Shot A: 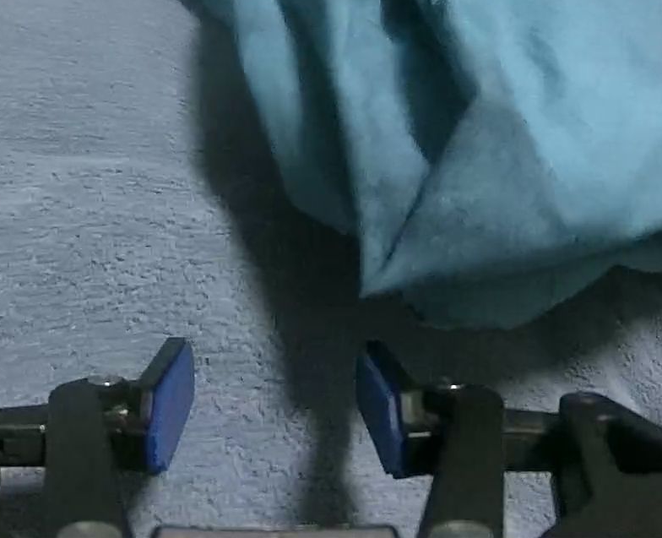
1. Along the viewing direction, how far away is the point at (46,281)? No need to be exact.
roughly 171 mm
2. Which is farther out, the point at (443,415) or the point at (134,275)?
the point at (134,275)
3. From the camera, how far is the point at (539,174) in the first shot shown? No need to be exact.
roughly 159 mm
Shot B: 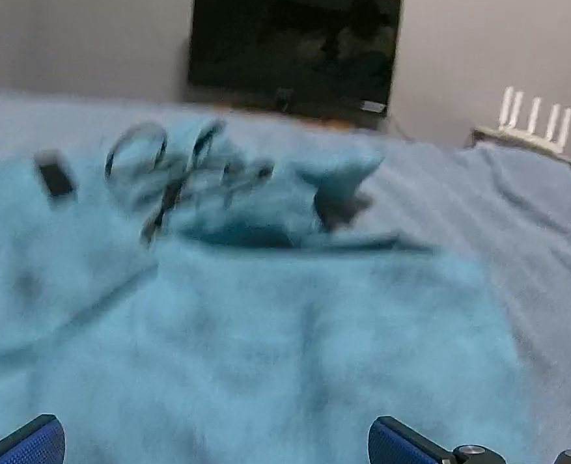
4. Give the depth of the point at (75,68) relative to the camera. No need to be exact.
roughly 2002 mm
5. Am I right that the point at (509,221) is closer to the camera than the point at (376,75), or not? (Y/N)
Y
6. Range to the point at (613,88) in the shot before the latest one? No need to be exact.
roughly 195 mm
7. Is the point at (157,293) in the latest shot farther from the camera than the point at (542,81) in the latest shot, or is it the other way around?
the point at (542,81) in the latest shot
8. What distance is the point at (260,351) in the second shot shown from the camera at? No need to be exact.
roughly 294 mm
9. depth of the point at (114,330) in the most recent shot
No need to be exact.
roughly 291 mm
